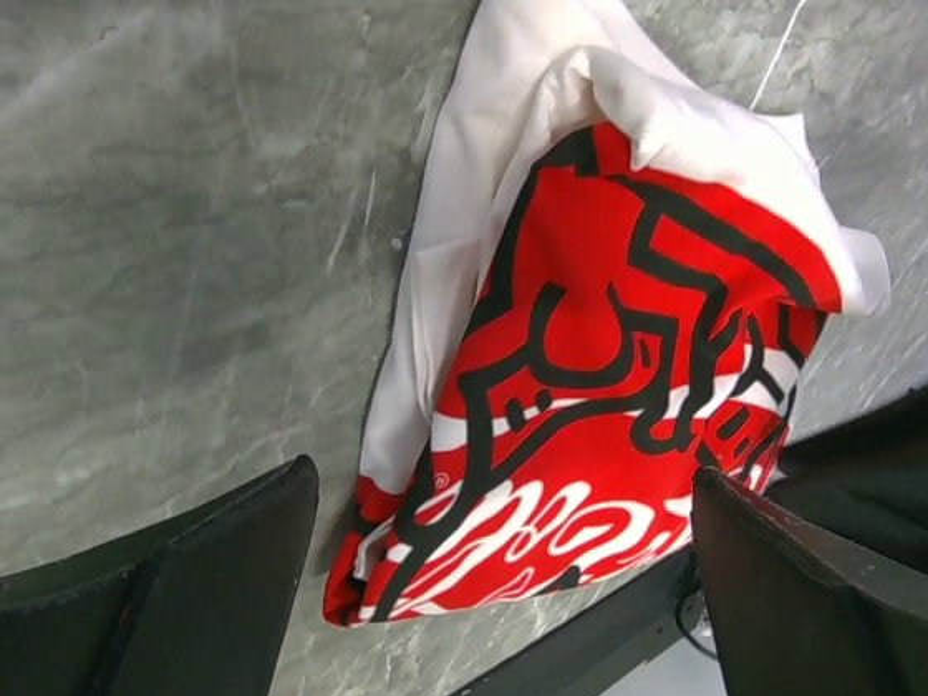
Measured at the fingertips, my distance to the cloth at pixel [632, 261] is 8 cm.
